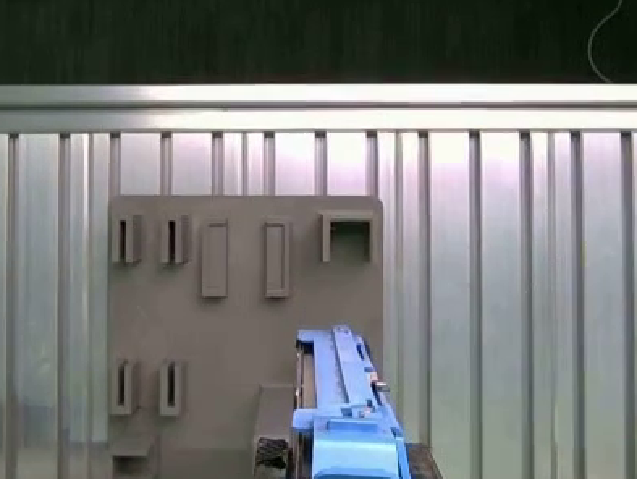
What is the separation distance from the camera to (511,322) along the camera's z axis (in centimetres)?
50.2

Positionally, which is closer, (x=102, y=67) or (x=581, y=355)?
(x=581, y=355)

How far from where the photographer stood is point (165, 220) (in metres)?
0.468

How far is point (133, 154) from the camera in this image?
1.596 ft

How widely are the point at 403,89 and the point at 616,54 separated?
3.375 feet

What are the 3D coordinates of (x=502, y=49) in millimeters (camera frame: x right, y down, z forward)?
(379, -393, 1303)

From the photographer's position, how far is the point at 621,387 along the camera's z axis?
19.98 inches

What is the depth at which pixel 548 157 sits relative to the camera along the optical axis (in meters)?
0.498

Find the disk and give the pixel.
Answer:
(341, 405)

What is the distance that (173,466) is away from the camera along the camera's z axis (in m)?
0.488

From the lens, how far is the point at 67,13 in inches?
49.99

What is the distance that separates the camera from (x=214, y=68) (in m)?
1.283

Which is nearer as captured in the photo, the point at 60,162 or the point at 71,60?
the point at 60,162

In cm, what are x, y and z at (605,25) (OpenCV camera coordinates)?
(59.8, -44.7, 131.0)

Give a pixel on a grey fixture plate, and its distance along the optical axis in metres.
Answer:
(249, 319), 0.483 metres

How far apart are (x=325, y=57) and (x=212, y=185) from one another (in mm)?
872

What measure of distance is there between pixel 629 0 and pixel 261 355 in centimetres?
122.7

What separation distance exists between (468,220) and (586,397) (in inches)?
6.50

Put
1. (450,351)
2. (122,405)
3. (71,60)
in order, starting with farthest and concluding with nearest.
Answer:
(71,60), (450,351), (122,405)

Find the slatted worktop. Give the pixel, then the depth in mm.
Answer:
[597,288], 503 mm
